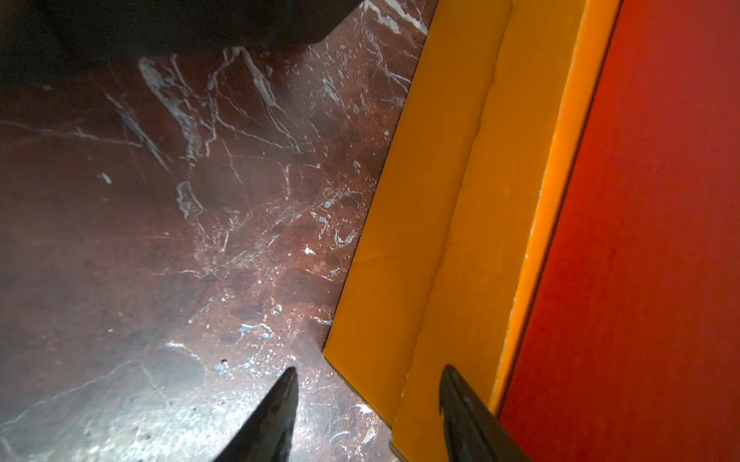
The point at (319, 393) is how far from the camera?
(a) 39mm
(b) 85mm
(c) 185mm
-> (c)
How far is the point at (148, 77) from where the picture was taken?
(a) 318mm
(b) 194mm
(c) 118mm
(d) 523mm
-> (c)
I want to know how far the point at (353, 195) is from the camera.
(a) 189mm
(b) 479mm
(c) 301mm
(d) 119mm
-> (a)
